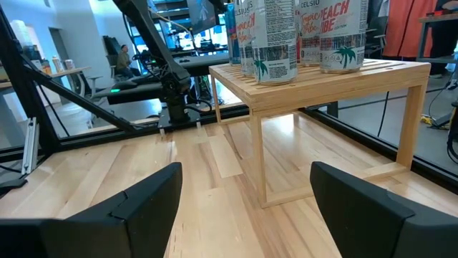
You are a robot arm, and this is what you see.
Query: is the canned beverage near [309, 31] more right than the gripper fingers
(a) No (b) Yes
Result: b
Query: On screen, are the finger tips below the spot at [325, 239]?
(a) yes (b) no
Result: b
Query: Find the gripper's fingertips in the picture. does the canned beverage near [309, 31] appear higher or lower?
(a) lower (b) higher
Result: b
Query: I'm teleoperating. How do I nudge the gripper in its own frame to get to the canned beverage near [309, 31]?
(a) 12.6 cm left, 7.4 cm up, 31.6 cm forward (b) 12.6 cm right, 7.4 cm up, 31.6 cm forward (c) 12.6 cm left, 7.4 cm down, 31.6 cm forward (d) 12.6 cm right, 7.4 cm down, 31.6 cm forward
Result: b
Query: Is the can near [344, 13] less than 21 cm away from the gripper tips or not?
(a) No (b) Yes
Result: a
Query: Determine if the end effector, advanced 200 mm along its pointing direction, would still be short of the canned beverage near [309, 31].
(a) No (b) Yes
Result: b
